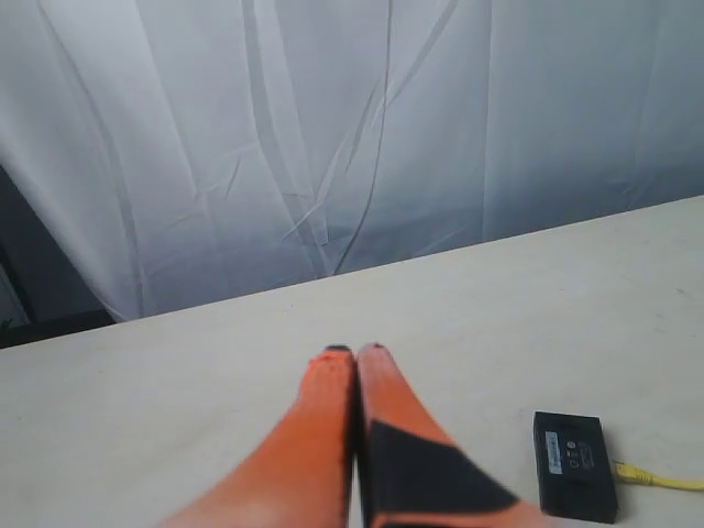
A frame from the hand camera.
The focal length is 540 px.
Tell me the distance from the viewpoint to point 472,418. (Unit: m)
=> 0.506 meters
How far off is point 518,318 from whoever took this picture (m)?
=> 0.620 meters
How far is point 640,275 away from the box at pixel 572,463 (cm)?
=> 32.5 centimeters
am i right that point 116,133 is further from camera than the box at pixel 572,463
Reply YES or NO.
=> YES
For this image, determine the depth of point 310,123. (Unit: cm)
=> 69.1 centimeters
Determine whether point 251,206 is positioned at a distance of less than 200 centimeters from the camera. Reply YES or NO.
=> YES
